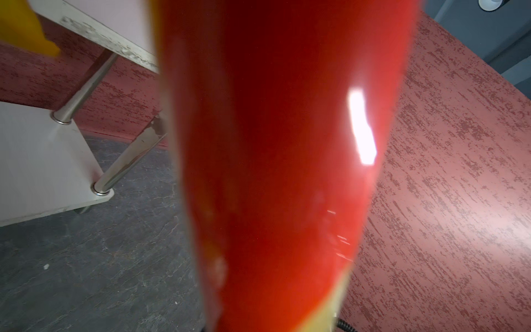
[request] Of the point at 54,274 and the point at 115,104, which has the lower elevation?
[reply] point at 54,274
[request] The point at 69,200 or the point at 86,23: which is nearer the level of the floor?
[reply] point at 69,200
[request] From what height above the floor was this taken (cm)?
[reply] 41.4
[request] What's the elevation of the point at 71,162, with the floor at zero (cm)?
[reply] 6.5
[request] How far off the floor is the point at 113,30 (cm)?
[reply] 34.6
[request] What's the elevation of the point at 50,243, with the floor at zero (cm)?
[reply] 0.0
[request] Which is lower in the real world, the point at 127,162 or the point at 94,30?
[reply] point at 127,162
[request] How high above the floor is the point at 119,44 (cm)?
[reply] 33.9
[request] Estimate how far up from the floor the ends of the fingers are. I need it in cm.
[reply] 36.1
